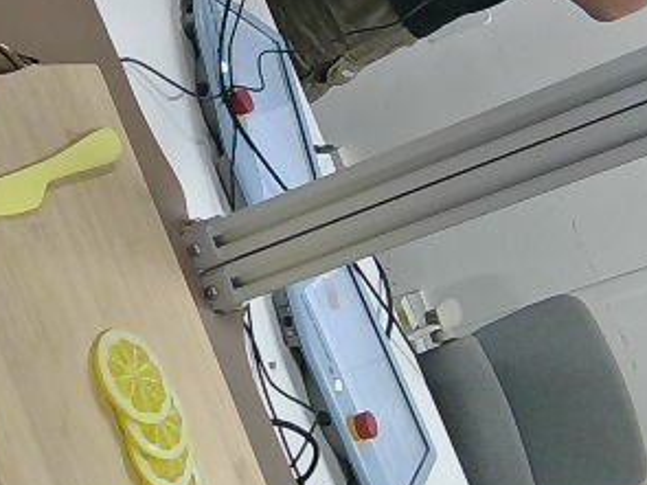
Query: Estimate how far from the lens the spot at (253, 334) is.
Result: It's 102 cm away.
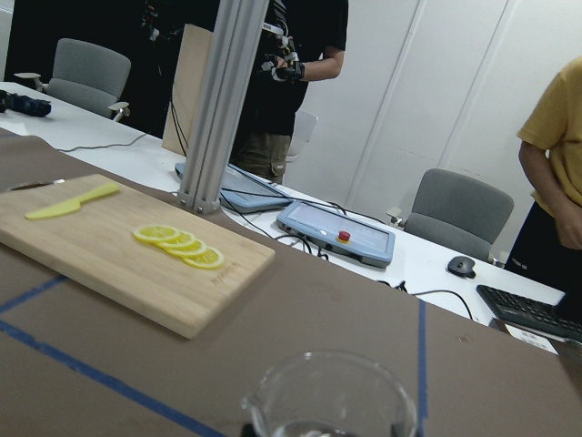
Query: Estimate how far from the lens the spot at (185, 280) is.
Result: It's 50 cm away.
